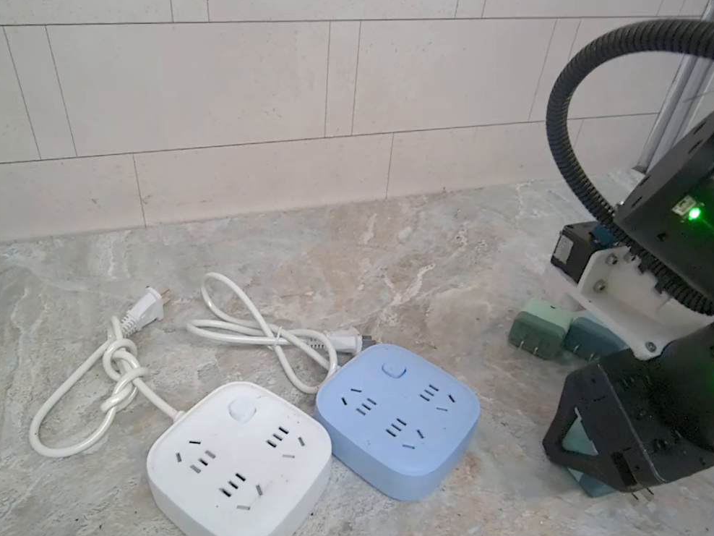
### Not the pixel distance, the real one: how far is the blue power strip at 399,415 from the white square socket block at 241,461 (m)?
about 0.111m

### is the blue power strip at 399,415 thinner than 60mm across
no

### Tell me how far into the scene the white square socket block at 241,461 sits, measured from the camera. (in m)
about 0.299m

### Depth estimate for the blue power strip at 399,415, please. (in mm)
about 331mm

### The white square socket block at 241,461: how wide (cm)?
about 10.1cm

